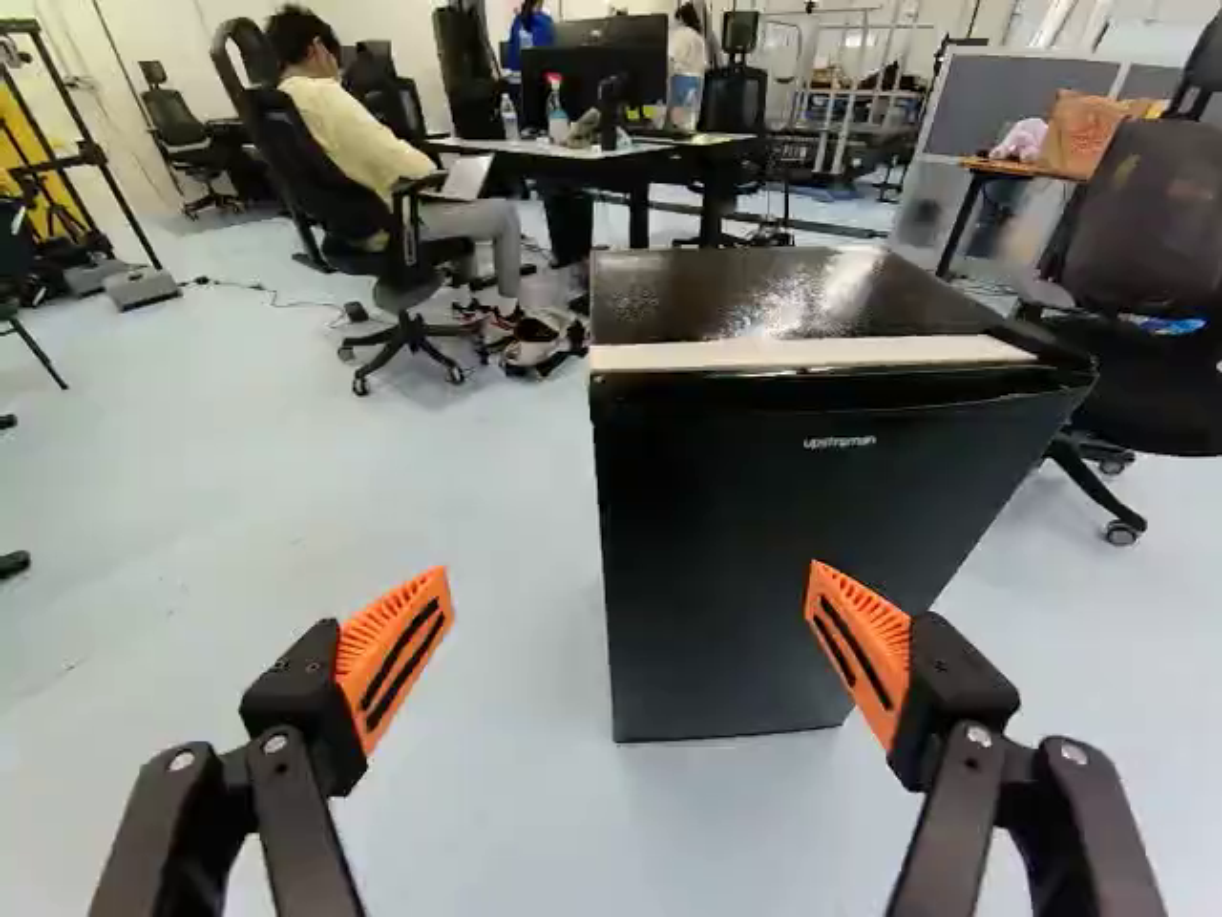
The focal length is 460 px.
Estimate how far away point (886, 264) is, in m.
0.621
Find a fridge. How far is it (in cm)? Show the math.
Position in the image: (766, 533)
Edges: (599, 497), (1019, 487)
Apparent size = √((1019 − 599)² + (497 − 487)²) = 420 px
Real size ≈ 45.6 cm
Distance = focal length × real size / apparent size = 460 × 45.6 / 420 = 49.9 cm
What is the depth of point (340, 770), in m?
0.115
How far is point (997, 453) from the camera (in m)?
0.453
